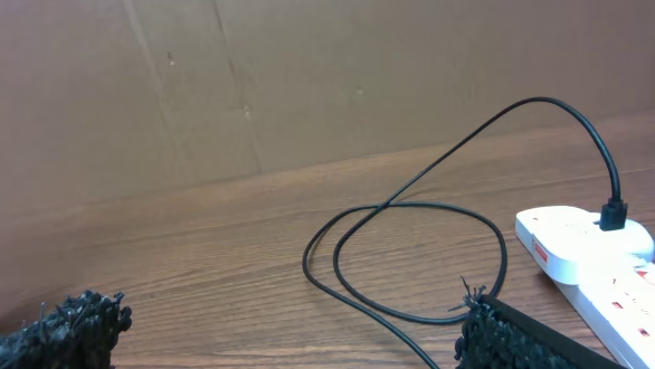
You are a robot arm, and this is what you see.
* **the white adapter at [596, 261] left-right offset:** right: 213 millimeters
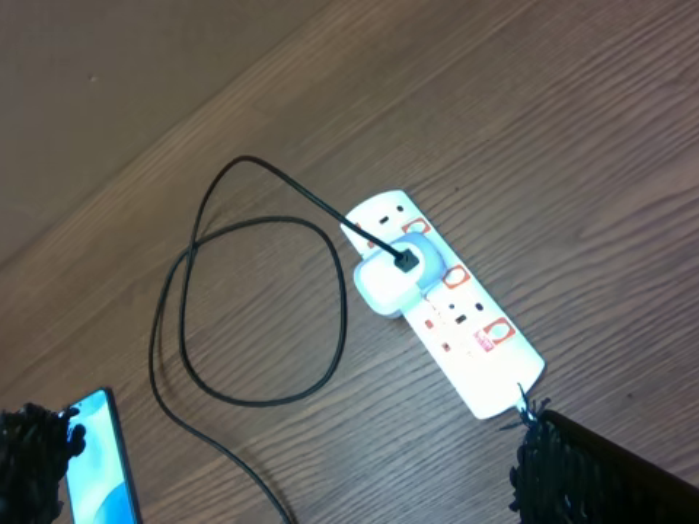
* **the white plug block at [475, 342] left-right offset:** right: 135 millimeters
